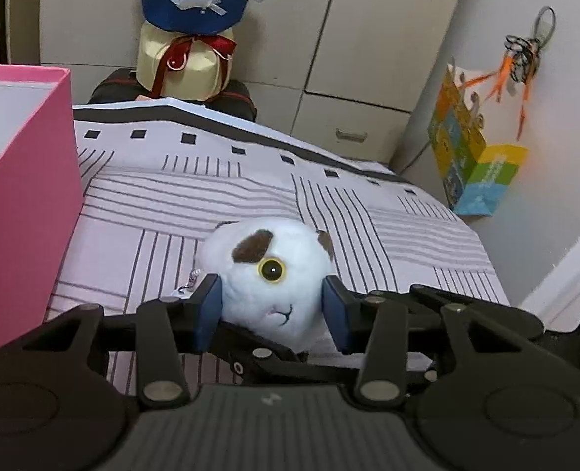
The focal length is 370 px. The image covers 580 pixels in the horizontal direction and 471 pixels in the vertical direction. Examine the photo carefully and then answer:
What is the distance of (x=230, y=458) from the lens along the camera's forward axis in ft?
0.157

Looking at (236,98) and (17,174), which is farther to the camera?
(236,98)

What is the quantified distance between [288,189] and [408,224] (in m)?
0.129

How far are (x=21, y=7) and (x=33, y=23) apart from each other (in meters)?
0.088

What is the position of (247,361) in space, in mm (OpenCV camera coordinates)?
(-15, 47, 130)

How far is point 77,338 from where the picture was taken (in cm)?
7.4

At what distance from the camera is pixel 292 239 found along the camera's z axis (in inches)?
6.36

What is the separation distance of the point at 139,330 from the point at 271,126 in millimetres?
951

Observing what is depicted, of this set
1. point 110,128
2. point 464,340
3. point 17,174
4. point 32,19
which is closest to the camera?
point 464,340

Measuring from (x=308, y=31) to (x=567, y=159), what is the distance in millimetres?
644

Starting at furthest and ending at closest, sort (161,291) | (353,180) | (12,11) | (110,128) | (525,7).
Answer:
(12,11) → (525,7) → (353,180) → (110,128) → (161,291)

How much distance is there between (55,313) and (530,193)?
72.8 centimetres

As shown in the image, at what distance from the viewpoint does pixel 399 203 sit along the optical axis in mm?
393

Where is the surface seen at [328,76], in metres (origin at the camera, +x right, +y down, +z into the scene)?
(0.105, -0.409, 0.894)

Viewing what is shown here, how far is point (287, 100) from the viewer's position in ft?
3.049

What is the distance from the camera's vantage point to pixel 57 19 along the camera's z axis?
0.638 metres

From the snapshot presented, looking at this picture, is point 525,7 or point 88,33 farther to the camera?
point 88,33

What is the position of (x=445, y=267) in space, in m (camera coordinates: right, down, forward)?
(0.149, 0.034, 0.334)

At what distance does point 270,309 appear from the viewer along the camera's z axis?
0.152m

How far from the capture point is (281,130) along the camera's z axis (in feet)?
3.273

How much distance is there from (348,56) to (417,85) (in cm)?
23.3

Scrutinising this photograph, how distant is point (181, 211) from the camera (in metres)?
0.286

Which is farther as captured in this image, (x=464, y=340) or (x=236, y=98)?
(x=236, y=98)
